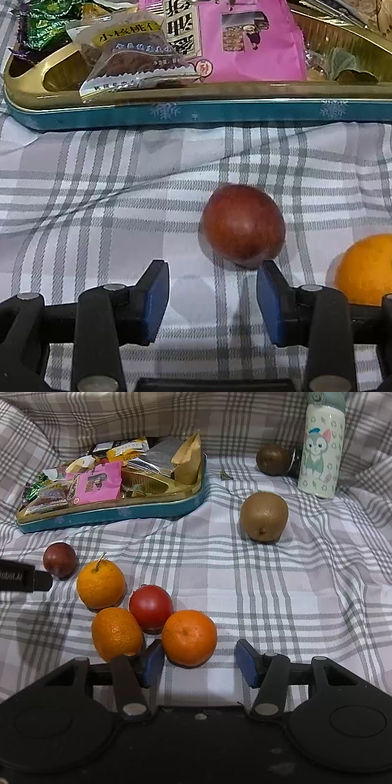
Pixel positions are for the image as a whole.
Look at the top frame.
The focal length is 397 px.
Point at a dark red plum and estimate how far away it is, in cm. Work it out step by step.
Position in the image: (242, 226)
Opposite edges: (205, 204), (282, 247)
Span in the image = √((282 − 205)² + (247 − 204)²) = 88 px
Physical span ≈ 3.9 cm
Depth = focal length × physical span ÷ span in the image = 397 × 3.9 ÷ 88 = 17.6 cm
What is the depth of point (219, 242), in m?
0.171
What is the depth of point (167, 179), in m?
0.198
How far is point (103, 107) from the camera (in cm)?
21.9
